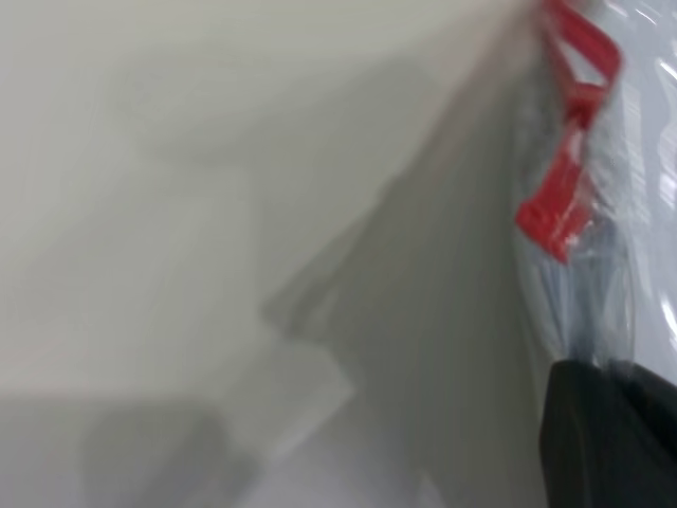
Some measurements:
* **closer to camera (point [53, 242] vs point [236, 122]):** point [53, 242]
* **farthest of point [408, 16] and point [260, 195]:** point [408, 16]
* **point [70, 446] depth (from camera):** 11.9 centimetres
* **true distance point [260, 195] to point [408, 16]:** 8.0 centimetres
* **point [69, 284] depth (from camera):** 12.5 centimetres
